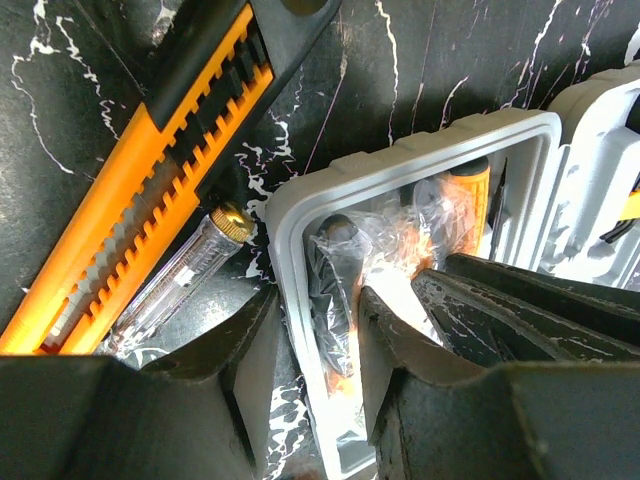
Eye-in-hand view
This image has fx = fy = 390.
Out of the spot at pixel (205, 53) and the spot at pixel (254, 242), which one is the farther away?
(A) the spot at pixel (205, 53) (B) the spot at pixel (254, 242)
B
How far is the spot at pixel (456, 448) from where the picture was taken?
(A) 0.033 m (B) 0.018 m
A
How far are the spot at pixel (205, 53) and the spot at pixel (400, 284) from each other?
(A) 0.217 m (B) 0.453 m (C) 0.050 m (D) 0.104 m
D
